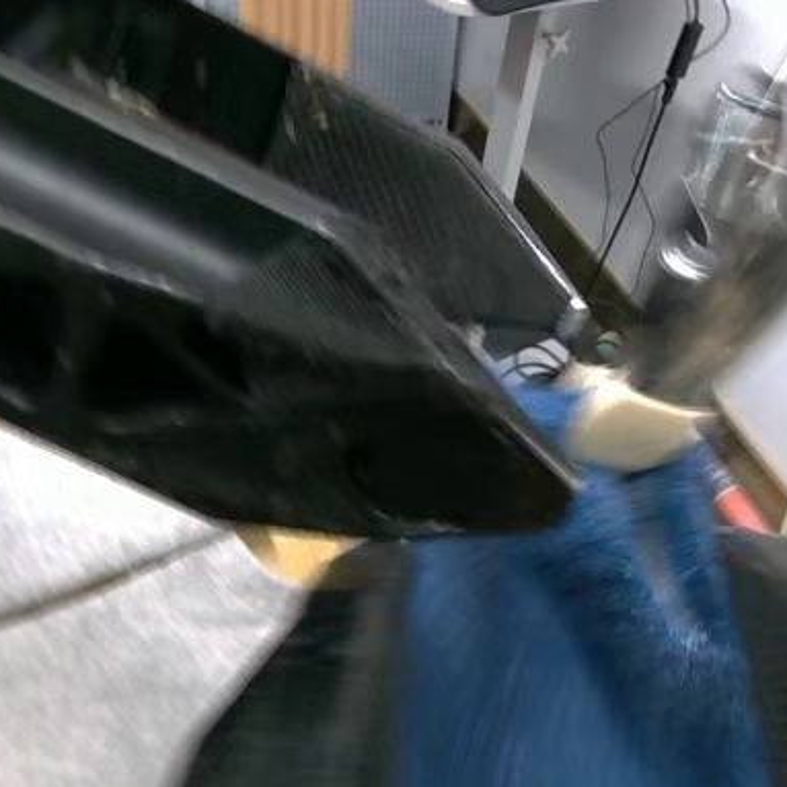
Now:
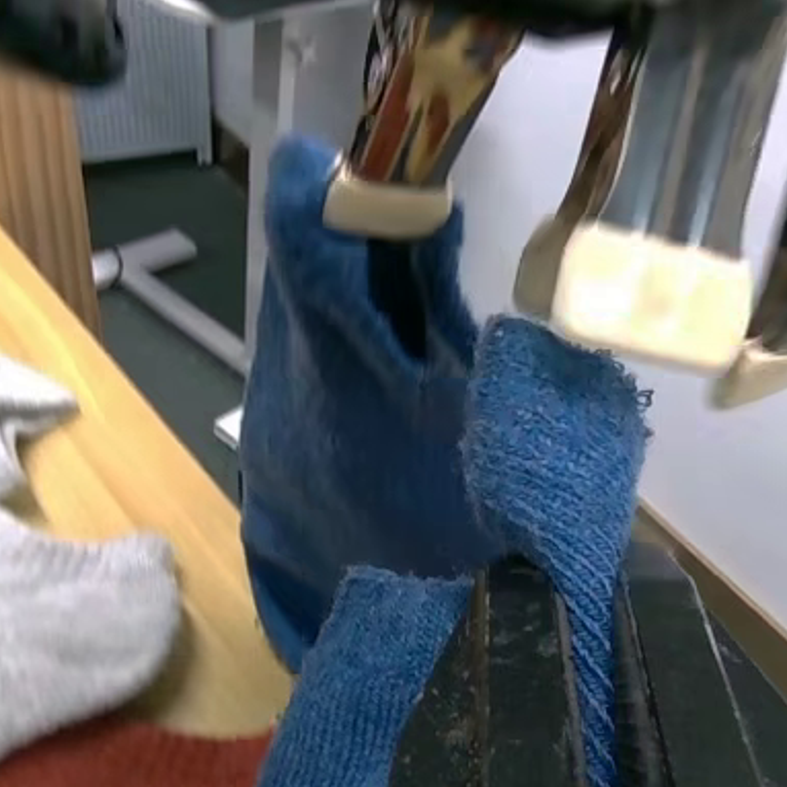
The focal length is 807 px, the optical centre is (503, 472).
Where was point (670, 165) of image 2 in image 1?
moved
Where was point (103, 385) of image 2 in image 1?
hidden
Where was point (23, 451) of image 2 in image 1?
hidden
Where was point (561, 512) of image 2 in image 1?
moved
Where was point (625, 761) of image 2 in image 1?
on the gripper
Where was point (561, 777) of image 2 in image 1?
on the gripper
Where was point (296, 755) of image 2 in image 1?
on the gripper
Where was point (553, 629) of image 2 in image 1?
on the gripper
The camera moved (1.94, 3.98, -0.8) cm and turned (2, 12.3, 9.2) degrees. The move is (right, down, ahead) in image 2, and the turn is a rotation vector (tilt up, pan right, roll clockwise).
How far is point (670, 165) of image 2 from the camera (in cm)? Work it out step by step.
Match in image 1: it moved, so can't triangulate
Depth by eye ≈ 8.7 cm
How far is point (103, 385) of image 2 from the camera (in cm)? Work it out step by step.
Match in image 1: hidden, so can't triangulate
Depth by eye ≈ 34.0 cm
